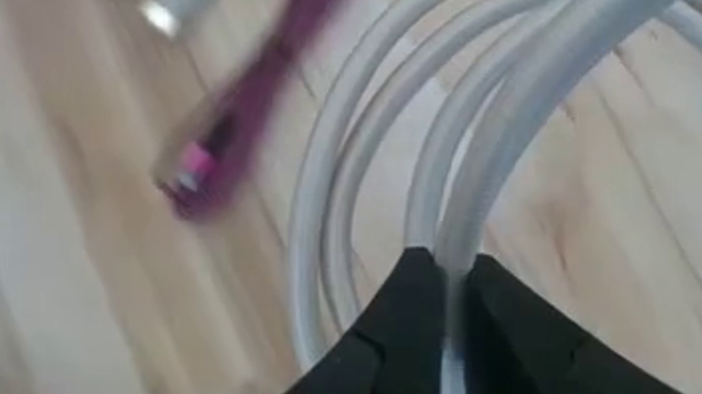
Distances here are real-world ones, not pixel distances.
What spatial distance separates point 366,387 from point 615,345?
9.24 inches

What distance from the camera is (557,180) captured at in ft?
0.94

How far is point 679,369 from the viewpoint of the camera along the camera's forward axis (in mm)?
262

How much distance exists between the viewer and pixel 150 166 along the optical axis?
30.8 cm

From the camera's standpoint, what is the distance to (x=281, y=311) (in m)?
0.28

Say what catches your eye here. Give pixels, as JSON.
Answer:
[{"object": "white coiled cable", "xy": [607, 106]}]

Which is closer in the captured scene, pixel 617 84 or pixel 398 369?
pixel 398 369

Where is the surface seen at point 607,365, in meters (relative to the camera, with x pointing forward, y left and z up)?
(0.068, -0.027, -0.018)

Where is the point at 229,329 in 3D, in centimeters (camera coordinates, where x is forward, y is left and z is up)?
(28.5, 5.2, -5.7)

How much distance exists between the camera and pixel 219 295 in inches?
11.39

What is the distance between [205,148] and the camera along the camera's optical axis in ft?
0.97

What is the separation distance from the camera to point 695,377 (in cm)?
26.1

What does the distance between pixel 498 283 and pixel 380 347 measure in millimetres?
26

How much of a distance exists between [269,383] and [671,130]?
20.9 cm

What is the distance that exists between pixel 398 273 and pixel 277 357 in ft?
0.64

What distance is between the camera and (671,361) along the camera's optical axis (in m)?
0.26

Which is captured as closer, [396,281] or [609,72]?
[396,281]
